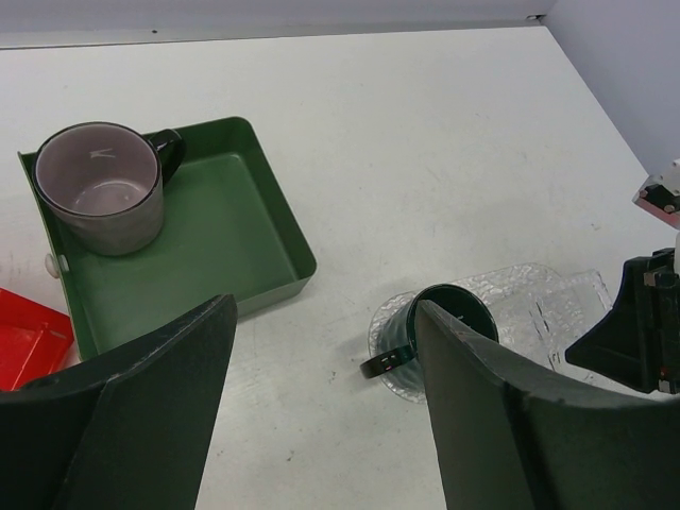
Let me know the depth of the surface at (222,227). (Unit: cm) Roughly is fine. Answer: 42 cm
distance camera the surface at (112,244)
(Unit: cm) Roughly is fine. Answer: 35 cm
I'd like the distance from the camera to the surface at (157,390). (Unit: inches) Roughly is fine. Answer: 3 in
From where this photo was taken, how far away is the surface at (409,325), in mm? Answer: 349 mm
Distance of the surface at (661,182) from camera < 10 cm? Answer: no
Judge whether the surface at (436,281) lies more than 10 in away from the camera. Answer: yes
